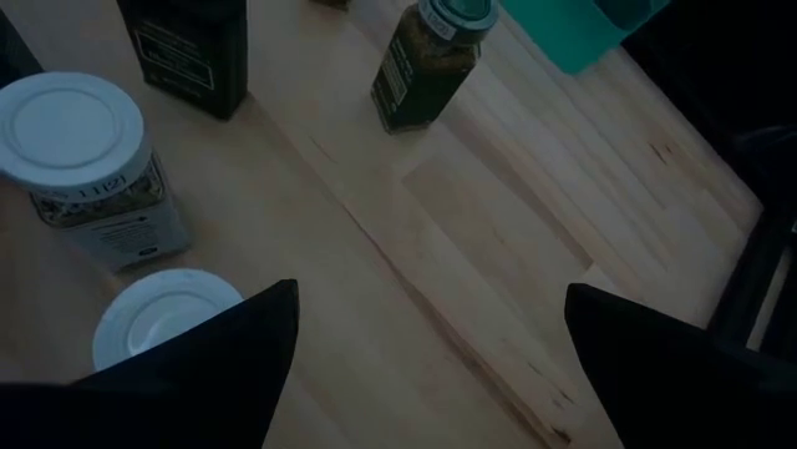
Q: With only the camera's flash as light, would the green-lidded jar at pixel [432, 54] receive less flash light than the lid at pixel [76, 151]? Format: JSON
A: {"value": "yes"}
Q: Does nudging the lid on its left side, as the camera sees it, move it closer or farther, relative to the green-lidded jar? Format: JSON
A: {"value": "closer"}
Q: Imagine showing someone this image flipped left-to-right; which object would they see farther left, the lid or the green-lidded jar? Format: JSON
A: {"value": "the green-lidded jar"}
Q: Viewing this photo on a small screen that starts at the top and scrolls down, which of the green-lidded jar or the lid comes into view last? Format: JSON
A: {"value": "the lid"}
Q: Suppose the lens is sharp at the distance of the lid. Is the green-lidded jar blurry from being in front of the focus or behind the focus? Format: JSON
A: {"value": "behind the focus"}
